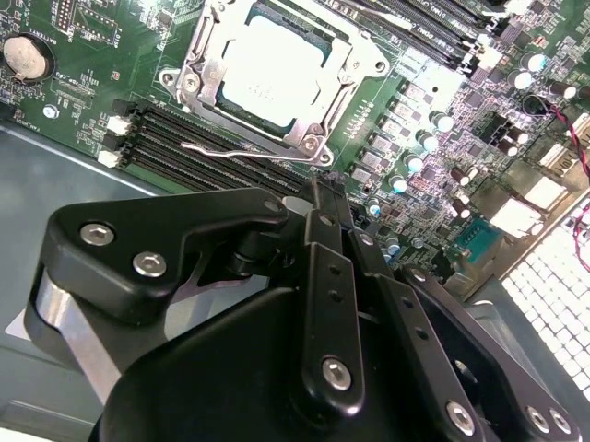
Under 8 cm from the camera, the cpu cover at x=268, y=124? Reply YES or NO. NO
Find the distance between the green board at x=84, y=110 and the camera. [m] ~0.199 m
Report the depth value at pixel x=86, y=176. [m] ~0.201 m
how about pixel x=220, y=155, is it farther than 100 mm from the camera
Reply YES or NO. YES
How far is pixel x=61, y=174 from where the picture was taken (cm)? ~19.2 cm
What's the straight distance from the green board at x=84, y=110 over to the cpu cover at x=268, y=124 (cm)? ~10.2 cm
